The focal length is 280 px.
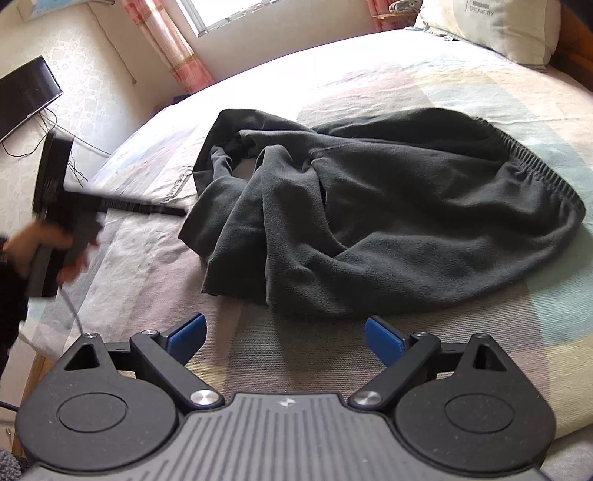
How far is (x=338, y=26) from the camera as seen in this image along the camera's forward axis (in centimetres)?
171.2

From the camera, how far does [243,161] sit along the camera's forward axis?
421 mm

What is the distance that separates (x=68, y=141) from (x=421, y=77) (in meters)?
0.611

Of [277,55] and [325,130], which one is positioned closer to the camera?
[325,130]

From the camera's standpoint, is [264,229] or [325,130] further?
[325,130]

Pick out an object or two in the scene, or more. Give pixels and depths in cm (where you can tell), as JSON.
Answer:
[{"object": "wall TV", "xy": [25, 91]}, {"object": "pillow", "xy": [493, 25]}, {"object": "garment", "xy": [407, 208], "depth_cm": 23.1}]

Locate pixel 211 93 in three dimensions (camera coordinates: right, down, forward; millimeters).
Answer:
(-381, -787, 1131)

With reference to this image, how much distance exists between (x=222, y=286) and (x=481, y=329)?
0.707 feet

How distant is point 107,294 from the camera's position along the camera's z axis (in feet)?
1.169

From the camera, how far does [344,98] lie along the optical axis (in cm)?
47.4

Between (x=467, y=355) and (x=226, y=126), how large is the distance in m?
0.487

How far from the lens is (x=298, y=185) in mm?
245

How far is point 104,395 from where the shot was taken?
0.049m

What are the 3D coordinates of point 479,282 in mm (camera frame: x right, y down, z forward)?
(140, 20, 168)

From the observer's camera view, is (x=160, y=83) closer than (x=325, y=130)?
No

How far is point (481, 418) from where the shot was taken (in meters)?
0.043

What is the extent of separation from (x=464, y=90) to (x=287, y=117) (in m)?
0.351

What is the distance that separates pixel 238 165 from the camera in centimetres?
42.0
